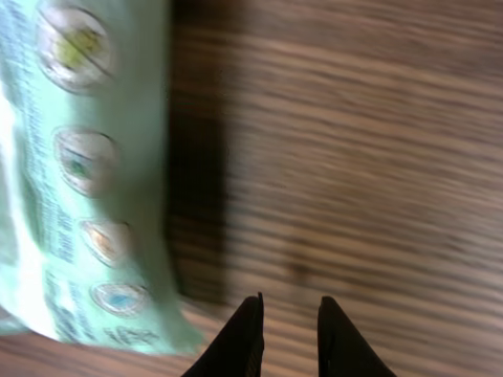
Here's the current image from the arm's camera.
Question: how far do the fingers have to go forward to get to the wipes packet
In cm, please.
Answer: Around 0.8 cm to go.

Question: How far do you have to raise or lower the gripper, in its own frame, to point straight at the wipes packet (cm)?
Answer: Offset is 0.8 cm up.

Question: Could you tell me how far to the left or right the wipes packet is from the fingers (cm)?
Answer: Roughly 6.6 cm to the left.

